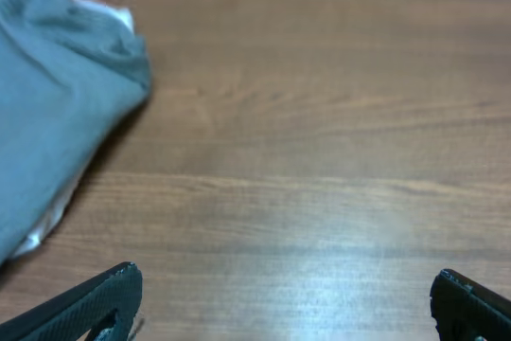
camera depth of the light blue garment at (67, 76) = 263 millimetres.
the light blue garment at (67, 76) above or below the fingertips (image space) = Above.
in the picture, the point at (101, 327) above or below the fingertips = Below.
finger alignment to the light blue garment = Left: 191 millimetres; up: 30 millimetres.
